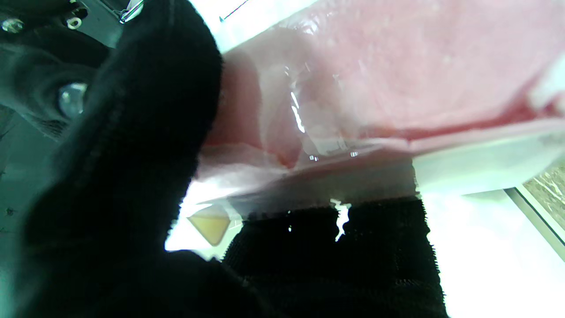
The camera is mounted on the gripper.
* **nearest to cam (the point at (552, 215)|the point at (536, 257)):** the point at (552, 215)
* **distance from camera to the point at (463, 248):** 45.7 cm
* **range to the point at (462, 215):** 48.2 cm
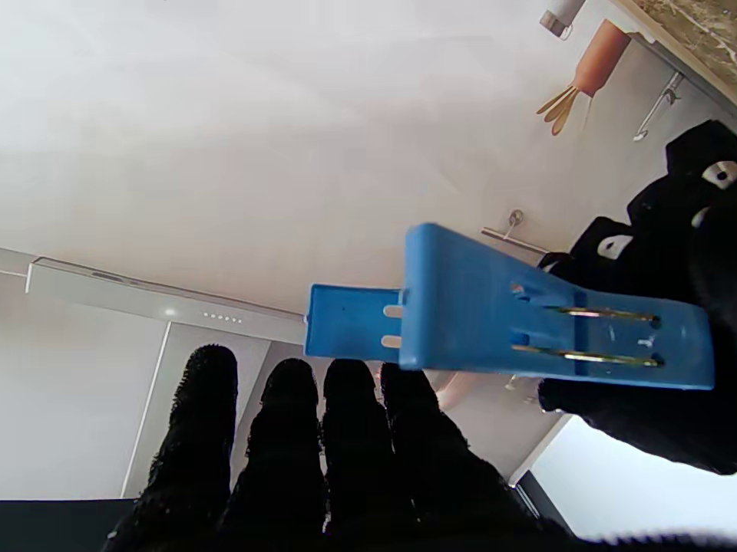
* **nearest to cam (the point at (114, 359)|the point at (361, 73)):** the point at (361, 73)
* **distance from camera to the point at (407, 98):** 60.9 cm
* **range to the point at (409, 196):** 68.0 cm
